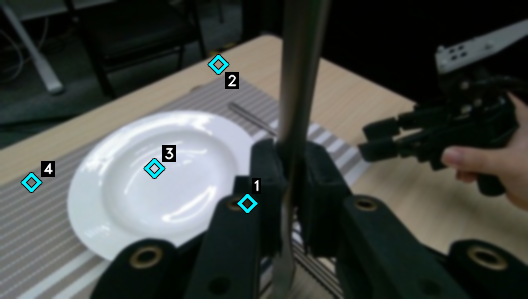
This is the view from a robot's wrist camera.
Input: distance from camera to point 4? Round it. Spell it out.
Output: Thirty-three centimetres
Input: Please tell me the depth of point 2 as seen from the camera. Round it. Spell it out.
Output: Fifty-three centimetres
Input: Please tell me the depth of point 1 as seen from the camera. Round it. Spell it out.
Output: Seven centimetres
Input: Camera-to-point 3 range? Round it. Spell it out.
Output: Thirty-four centimetres
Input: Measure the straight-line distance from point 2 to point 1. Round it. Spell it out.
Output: Fifty centimetres
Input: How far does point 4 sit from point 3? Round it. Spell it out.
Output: Fifteen centimetres
